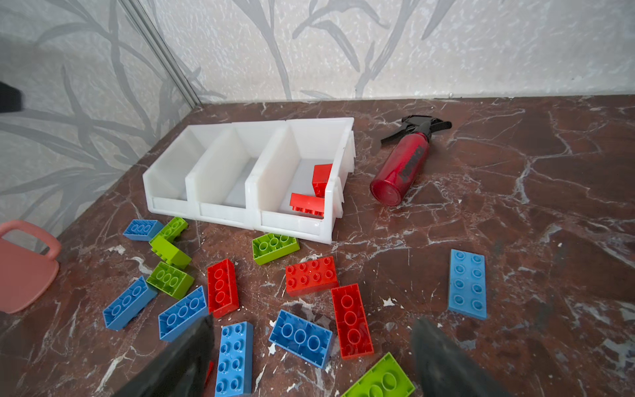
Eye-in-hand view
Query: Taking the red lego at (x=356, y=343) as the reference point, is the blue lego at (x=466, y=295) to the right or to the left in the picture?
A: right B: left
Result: A
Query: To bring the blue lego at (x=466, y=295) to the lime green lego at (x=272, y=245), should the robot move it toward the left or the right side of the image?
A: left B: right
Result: A
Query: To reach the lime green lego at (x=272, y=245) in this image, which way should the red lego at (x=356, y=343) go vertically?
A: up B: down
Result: A
